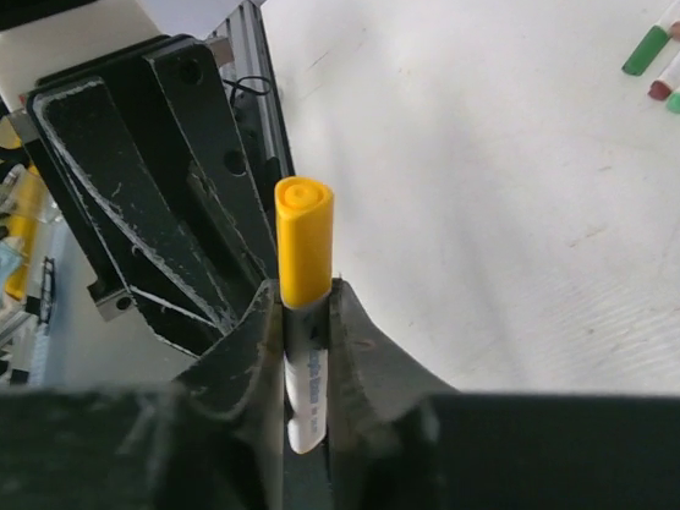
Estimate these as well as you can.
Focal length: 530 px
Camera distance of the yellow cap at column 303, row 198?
4.3 in.
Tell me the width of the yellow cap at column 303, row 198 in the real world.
0.5 in.
